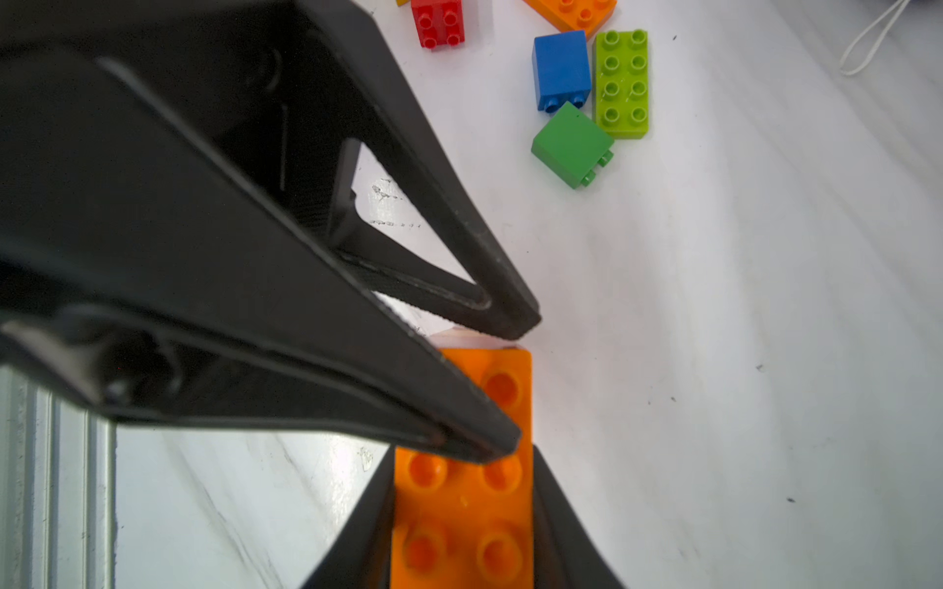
From the camera's perspective, if the gripper moves sideways to knock the blue brick located at <561, 58> aside, is the gripper side farthest from the blue brick located at <561, 58> its right or left?
1: right
2: left
2
If the photo is cropped starting at the upper edge, would the orange lego brick located at <463, 520> be removed before the blue brick located at <561, 58>?
1: no
2: yes
1
If a cord tied at the lens exactly reached the blue brick located at <561, 58>, would it be too short for the orange lego brick located at <463, 520>?
1: yes
2: no
2
